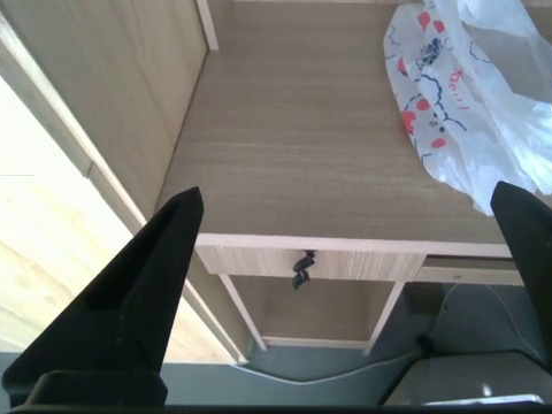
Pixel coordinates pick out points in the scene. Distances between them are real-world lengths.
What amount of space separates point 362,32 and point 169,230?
0.608 meters

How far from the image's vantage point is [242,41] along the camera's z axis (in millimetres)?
616

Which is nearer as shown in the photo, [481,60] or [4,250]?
[481,60]

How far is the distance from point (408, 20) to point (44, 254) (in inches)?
22.38

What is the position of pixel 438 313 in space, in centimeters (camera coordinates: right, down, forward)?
(45.5, 29.8, 101.9)

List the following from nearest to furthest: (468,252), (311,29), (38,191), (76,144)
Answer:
(76,144) → (38,191) → (468,252) → (311,29)

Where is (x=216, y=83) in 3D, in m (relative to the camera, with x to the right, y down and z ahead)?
(-0.083, -0.177, 0.562)

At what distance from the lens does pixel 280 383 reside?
3.174 feet

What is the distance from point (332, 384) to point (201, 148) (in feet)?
2.424

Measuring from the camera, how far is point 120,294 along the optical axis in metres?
0.090

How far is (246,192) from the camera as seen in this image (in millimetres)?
445

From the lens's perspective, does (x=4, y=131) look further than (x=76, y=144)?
No

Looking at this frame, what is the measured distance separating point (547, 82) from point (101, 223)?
56.0 centimetres

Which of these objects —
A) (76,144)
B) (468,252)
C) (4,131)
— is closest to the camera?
(4,131)

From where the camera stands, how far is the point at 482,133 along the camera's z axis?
379mm

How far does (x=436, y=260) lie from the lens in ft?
1.562

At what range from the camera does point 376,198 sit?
0.427 metres

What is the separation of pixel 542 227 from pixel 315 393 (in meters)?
0.970

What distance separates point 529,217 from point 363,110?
0.432 metres

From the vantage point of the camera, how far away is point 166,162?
0.471 m

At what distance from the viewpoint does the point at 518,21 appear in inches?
19.76

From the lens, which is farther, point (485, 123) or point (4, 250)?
point (4, 250)

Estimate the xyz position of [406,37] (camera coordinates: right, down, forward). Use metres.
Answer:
(0.181, -0.235, 0.516)
